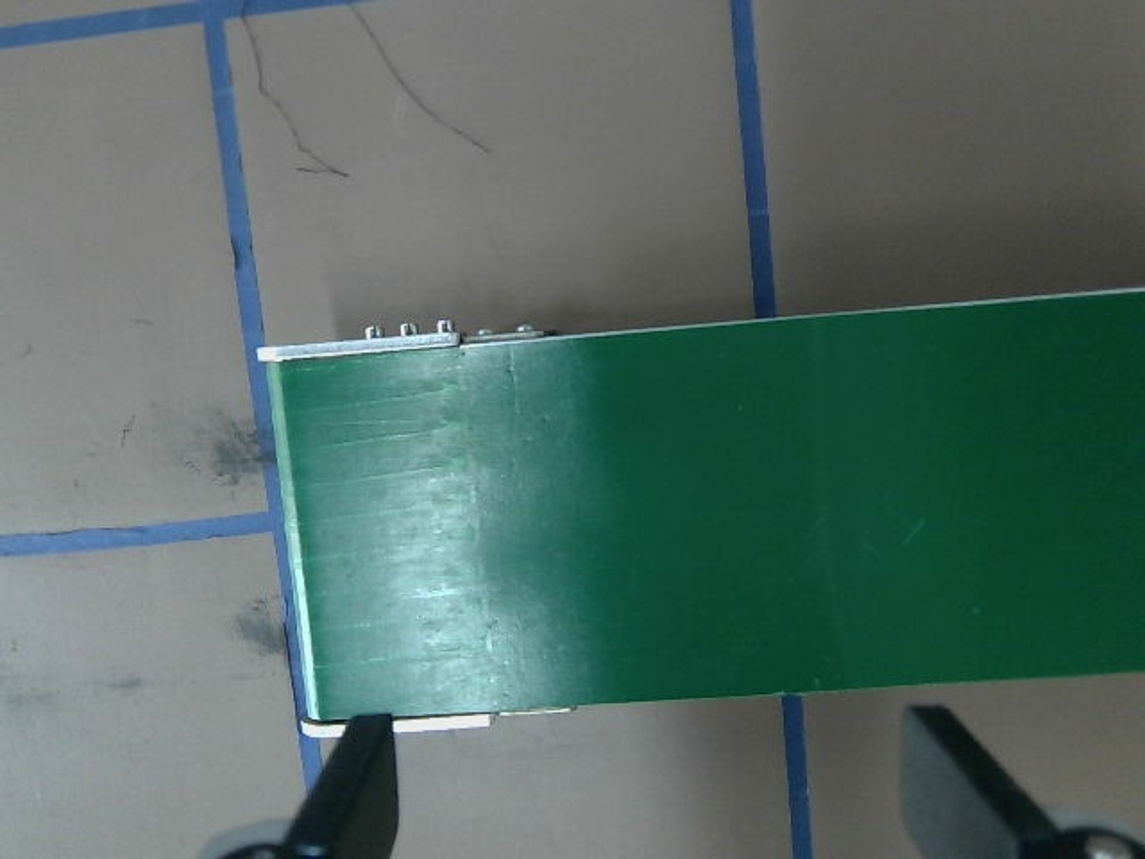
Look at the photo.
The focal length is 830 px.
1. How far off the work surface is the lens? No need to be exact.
The camera is at 39 cm.
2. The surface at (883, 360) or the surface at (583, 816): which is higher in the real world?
It's the surface at (883, 360).
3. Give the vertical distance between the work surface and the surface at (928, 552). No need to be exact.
It's 7 cm up.
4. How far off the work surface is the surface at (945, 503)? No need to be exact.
It's 7 cm up.
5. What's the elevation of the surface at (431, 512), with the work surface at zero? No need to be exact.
Its height is 7 cm.
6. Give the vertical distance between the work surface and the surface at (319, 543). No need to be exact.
Its height is 7 cm.
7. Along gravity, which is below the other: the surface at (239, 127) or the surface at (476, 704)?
It's the surface at (239, 127).
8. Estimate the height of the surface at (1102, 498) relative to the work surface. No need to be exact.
It's 7 cm up.
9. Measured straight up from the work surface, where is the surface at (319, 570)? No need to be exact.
Its height is 7 cm.
